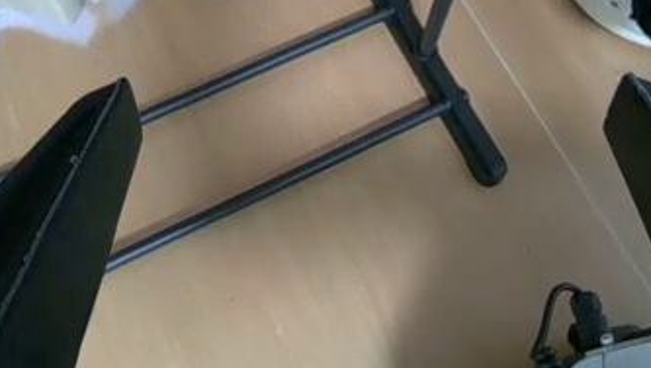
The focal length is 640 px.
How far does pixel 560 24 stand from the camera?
96.5 cm

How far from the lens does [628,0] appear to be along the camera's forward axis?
85.0cm

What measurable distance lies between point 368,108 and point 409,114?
60mm

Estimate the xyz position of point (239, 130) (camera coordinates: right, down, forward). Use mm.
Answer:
(-124, -78, 906)

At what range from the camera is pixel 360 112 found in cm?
91.8

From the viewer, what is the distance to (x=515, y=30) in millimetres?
962

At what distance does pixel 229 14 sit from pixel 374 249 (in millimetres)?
421

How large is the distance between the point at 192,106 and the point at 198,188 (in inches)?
4.91

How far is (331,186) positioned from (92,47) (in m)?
0.418

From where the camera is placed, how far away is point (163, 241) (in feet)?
2.784

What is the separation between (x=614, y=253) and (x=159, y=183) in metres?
0.624

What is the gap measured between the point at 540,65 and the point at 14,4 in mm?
788

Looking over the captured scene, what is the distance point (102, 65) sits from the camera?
934 mm

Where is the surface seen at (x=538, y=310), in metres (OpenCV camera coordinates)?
(0.275, 0.162, 0.837)

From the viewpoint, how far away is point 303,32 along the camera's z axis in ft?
3.145

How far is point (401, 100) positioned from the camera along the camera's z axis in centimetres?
92.4

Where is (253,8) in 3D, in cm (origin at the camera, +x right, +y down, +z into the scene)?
(-11.3, -27.3, 96.9)

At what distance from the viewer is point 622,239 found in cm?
86.2
